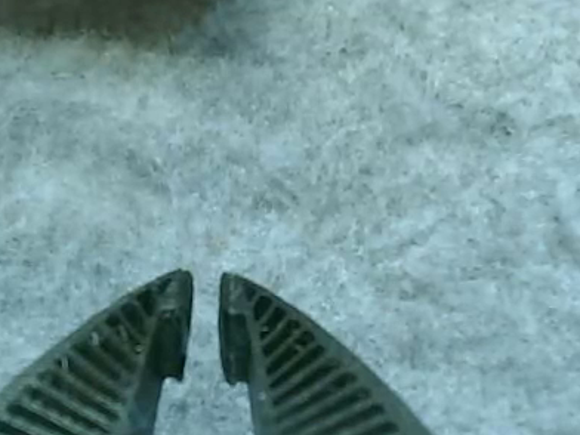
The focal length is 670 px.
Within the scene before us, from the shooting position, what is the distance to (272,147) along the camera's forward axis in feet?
0.538

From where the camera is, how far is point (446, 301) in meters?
0.156

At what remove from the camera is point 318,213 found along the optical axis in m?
0.160

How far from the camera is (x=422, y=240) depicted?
0.159 meters

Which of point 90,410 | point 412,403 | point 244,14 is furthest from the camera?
point 244,14

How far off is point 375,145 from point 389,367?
0.171 feet

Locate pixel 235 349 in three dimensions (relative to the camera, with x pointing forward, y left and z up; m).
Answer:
(0.116, 0.009, -0.023)

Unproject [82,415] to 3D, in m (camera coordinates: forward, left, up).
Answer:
(0.092, 0.028, -0.027)

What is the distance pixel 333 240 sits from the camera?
0.521 ft

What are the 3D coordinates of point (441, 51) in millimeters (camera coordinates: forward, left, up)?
(171, -39, 43)

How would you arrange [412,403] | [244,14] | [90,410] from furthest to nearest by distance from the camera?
[244,14] > [412,403] > [90,410]

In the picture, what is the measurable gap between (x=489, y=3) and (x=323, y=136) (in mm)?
57

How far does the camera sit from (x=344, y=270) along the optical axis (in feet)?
0.515

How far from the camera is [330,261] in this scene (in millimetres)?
158

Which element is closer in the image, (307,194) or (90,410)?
(90,410)

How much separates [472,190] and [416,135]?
0.061 ft

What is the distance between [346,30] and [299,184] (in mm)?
44

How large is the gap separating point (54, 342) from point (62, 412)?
0.065 meters

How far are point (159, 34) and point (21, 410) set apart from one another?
0.109 meters

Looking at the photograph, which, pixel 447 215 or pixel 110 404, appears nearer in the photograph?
pixel 110 404

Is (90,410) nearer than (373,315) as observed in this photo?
Yes

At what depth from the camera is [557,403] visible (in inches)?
5.92

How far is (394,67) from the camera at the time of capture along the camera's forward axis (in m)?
0.169
